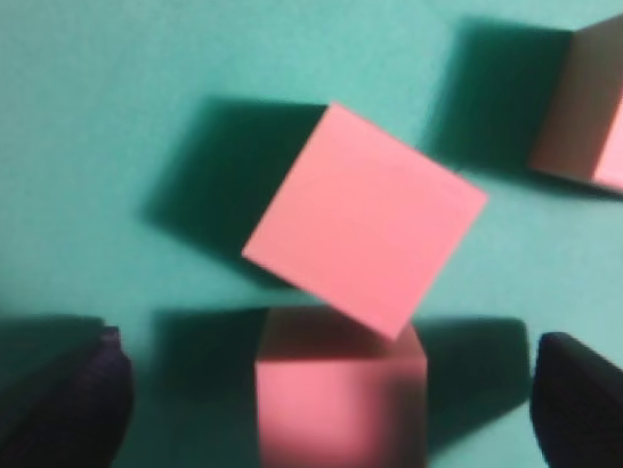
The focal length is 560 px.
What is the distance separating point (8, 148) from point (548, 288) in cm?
12.3

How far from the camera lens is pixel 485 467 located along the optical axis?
0.137 metres

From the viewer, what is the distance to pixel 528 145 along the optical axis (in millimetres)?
120

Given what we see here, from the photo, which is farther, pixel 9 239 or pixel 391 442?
pixel 9 239

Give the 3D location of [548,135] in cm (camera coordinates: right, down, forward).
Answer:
(4.9, -2.1, 11.5)

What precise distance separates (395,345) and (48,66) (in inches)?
3.61

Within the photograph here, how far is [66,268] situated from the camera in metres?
0.127

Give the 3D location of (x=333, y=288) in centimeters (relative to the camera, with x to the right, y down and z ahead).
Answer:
(0.4, 0.9, 9.7)

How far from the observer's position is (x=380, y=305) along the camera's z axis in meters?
0.097

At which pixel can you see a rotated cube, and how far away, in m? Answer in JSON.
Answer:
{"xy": [363, 217], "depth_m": 0.094}

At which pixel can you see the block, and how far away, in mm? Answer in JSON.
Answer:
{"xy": [341, 405], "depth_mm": 101}

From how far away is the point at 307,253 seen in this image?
0.315 ft

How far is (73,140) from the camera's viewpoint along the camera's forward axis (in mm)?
122

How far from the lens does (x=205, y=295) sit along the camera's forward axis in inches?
5.05

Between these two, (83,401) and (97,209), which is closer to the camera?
(83,401)

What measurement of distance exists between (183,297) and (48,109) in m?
0.050

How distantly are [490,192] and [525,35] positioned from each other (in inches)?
1.33

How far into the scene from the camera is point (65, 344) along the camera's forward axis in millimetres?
131
